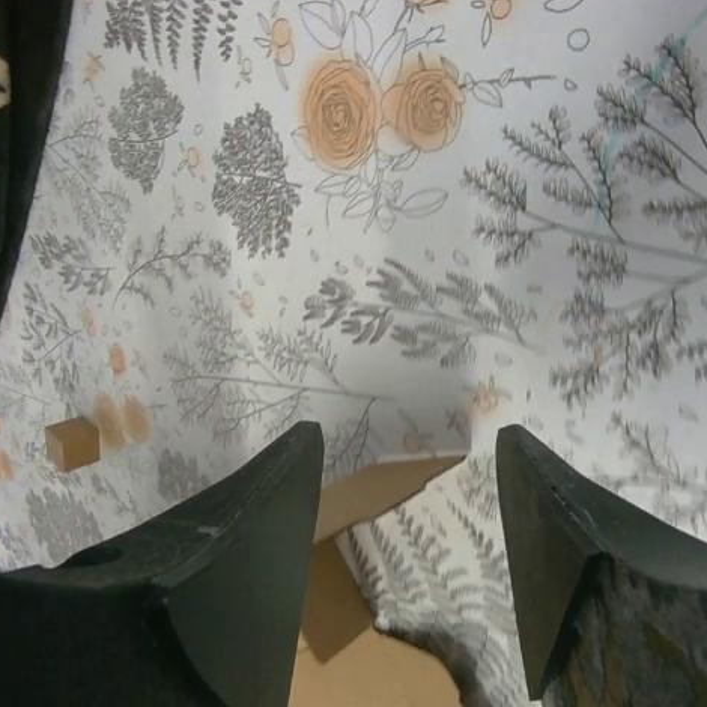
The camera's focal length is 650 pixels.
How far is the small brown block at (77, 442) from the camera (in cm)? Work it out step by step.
Actual size ≈ 3.6 cm
Edge pixels: (45, 452), (100, 436)
Apparent size = √((100 − 45)² + (452 − 436)²) = 57 px
Depth = focal length × actual size / apparent size = 650 × 3.6 / 57 = 41.1 cm
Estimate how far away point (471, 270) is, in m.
0.219
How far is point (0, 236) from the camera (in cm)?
44.5
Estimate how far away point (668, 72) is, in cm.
16.6
